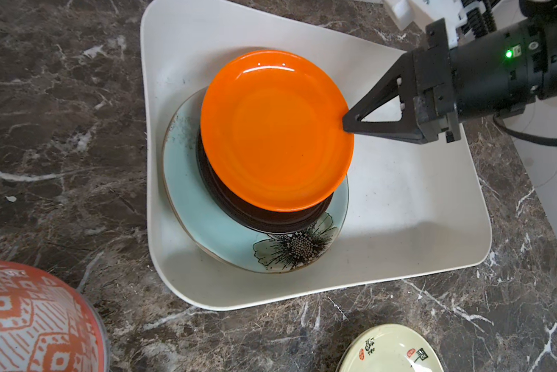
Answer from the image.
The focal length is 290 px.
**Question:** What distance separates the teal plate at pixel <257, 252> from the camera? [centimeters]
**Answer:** 27.8

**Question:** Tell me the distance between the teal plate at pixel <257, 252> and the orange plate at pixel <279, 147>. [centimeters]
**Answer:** 10.1

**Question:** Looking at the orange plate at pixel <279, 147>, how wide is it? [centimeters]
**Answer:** 14.2

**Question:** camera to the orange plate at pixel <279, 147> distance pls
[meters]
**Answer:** 0.289

